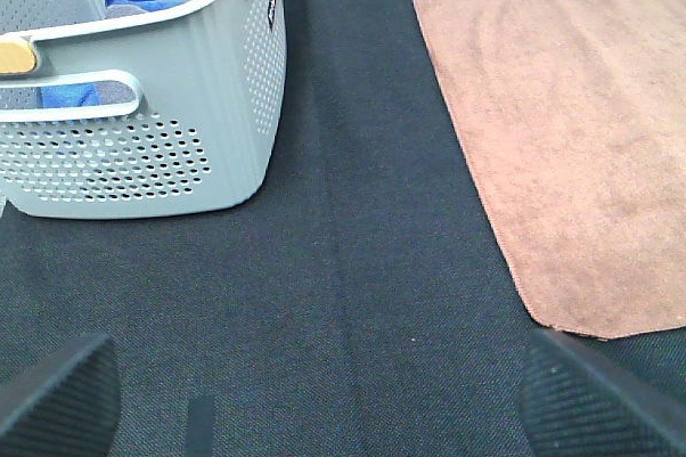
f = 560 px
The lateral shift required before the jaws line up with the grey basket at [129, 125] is 0.129 m to the left.
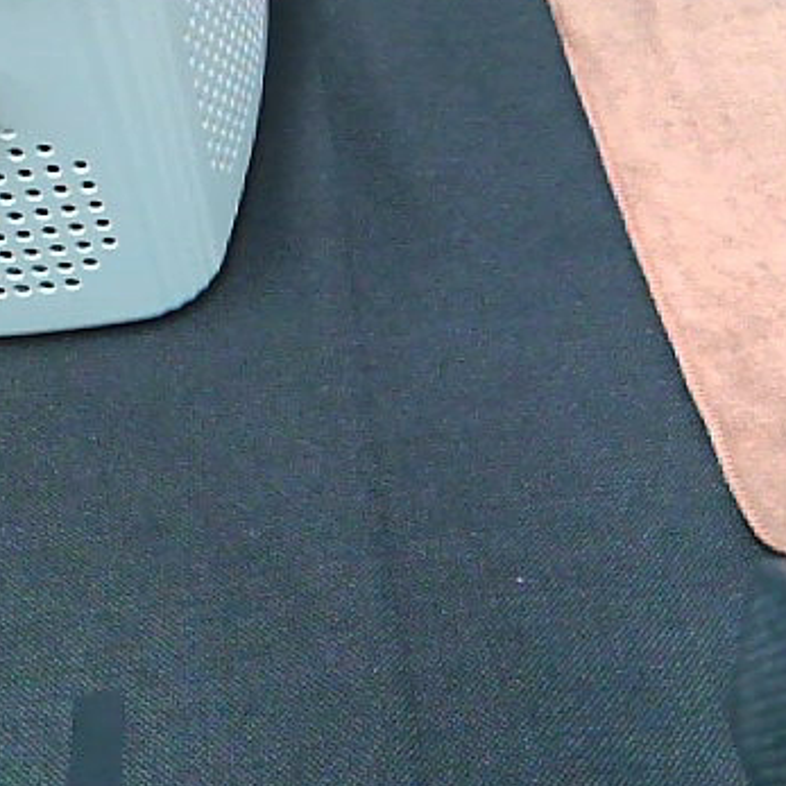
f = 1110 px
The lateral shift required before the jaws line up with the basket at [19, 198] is 0.112 m to the left.
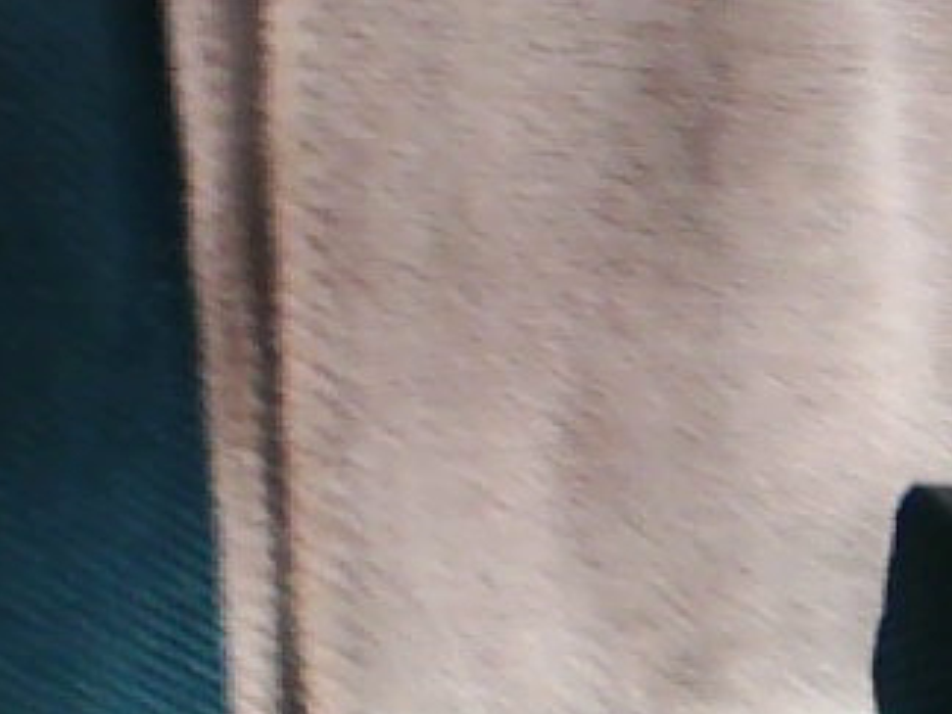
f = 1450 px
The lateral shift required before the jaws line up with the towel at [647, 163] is 0.027 m to the right.
